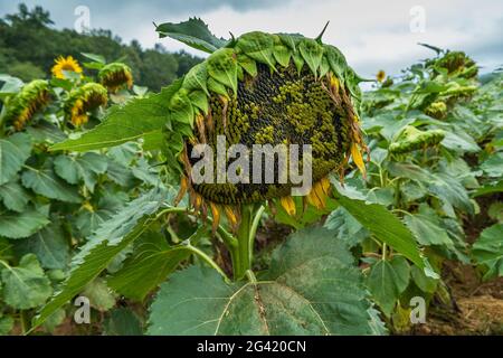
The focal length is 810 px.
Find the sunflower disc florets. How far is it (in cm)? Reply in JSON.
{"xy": [271, 113], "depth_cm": 100.2}
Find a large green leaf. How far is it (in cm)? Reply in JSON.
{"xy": [271, 300], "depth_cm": 103.0}
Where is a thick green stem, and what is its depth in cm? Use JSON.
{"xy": [243, 244], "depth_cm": 113.5}
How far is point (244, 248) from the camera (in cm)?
113.8
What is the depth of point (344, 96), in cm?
102.7
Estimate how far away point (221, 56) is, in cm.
97.4
